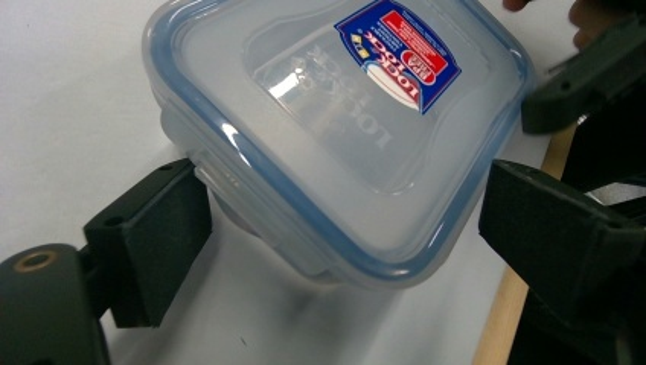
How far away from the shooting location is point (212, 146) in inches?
3.02

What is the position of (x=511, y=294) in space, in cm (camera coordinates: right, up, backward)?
(8.6, -5.1, -15.1)

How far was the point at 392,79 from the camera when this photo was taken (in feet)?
0.313

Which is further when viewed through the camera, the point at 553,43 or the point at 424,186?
the point at 553,43

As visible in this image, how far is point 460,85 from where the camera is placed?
0.108m

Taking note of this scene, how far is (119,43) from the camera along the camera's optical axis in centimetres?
12.5

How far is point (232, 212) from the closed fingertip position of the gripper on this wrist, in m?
0.042

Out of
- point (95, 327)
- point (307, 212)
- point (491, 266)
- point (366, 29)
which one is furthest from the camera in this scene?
point (491, 266)

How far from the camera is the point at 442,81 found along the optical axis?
0.341 feet

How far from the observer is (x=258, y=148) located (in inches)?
2.95

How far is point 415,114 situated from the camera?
9.4 centimetres

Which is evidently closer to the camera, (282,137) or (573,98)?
(282,137)

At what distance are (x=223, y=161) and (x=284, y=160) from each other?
15mm

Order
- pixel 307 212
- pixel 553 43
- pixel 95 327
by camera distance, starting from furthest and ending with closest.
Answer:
pixel 553 43
pixel 307 212
pixel 95 327

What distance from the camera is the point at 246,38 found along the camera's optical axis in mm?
85

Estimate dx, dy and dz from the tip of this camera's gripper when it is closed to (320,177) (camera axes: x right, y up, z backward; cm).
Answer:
(-1.0, 0.3, 3.4)

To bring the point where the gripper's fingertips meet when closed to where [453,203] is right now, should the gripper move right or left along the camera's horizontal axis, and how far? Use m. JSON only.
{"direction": "right", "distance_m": 0.026}

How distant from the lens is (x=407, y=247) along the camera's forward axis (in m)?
0.080

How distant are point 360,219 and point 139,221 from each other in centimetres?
4.7

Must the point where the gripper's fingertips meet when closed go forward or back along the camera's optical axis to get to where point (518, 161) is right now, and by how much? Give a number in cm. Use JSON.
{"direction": "forward", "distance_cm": 7.9}

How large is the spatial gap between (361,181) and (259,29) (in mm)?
48

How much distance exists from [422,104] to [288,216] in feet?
0.173

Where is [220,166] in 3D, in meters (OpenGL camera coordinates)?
(-0.023, 0.004, -0.074)

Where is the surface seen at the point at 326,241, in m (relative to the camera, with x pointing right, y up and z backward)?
(0.001, -0.013, -0.074)

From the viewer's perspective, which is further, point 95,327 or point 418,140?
point 418,140

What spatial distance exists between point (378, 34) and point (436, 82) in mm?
23
